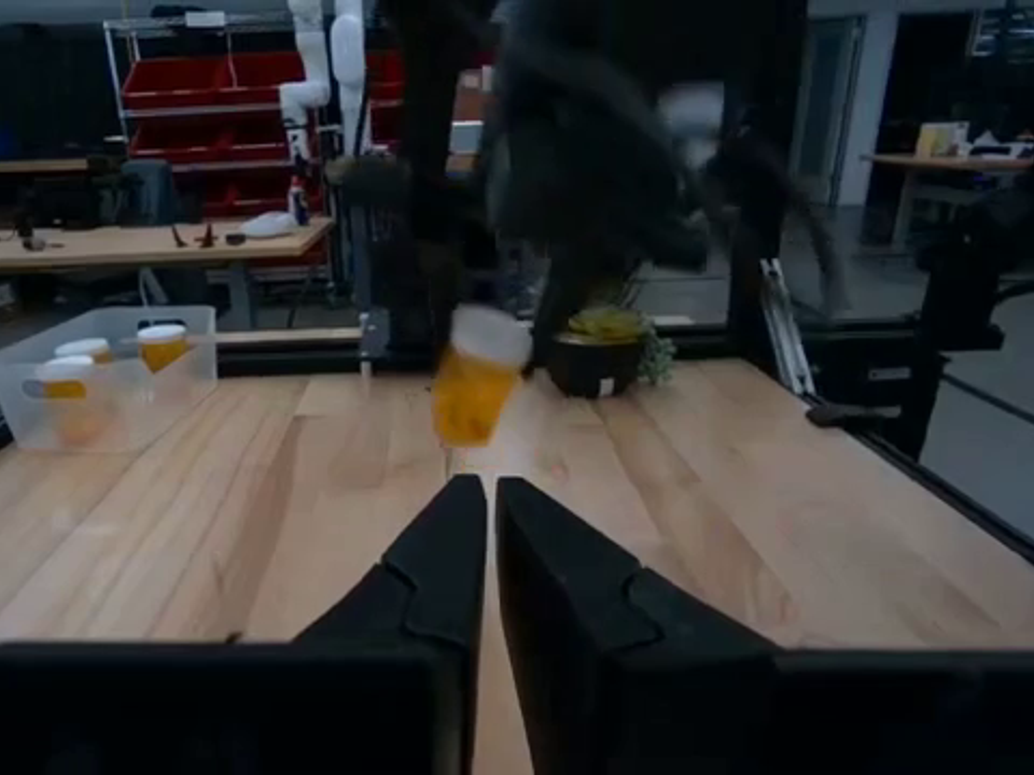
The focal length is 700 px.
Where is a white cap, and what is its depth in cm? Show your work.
Pixel: (490, 336)
Edge pixels: (452, 325), (532, 345)
Apparent size = sqrt((532 - 452)^2 + (345 - 325)^2) = 82 px
True size ≈ 4.5 cm
Distance from the camera = focal length * true size / apparent size = 700 * 4.5 / 82 = 38.4 cm
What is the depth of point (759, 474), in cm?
51.2
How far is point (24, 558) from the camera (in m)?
0.443
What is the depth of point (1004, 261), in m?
0.731
